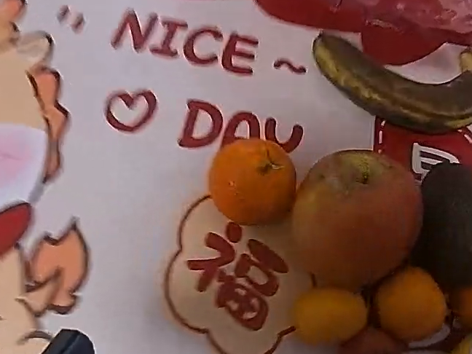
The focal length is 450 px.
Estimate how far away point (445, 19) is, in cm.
28.9
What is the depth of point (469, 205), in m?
0.220
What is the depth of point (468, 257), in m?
0.216
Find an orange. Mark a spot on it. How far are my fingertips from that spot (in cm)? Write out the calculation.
Where the fingertips would meet: pixel (277, 324), depth ≈ 13.1 cm
Orange: pixel (250, 175), depth ≈ 21.5 cm
Ahead = object depth − fingertip depth = 21.5 − 13.1 = 8.4 cm
Right of the fingertips ≈ -1.3 cm
Down from the fingertips ≈ -5.0 cm
Total distance = √(ahead² + right² + down²) = √(8.4² + (-1.3)² + (-5.0)²) = 9.9 cm
